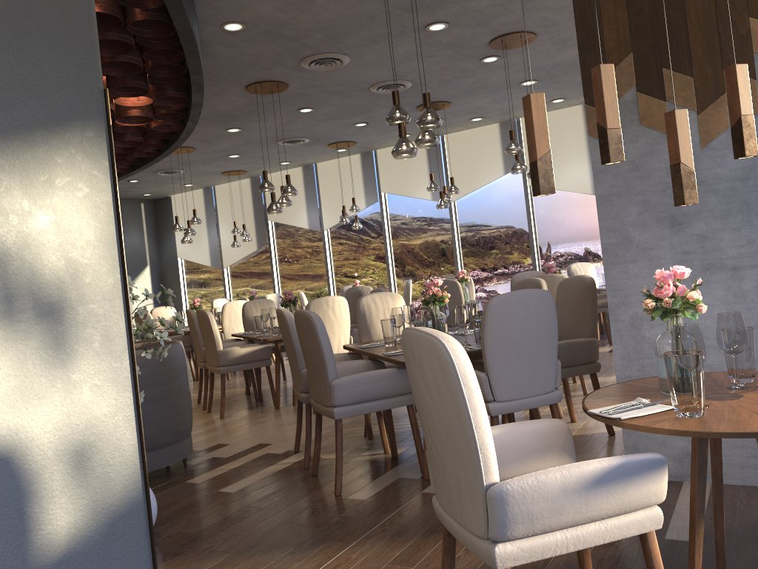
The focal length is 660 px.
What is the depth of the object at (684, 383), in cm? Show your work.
Edges: (683, 349), (687, 418)
Real size: about 19.4 cm
Size in pixels = sqrt((687 - 683)^2 + (418 - 349)^2) = 69 px
Depth = focal length * real size / size in pixels = 660 * 19.4 / 69 = 185.6 cm
